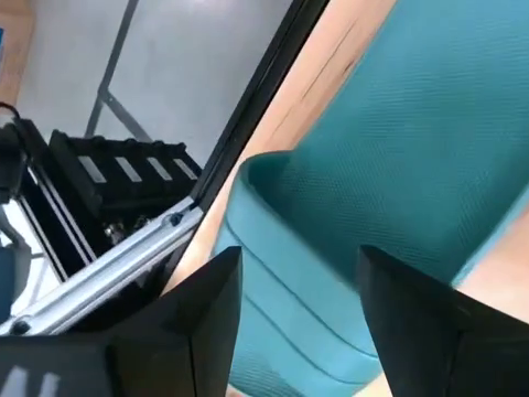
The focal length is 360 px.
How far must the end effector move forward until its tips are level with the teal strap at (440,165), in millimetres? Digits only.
46
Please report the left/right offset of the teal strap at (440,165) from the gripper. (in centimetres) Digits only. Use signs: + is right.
5.9
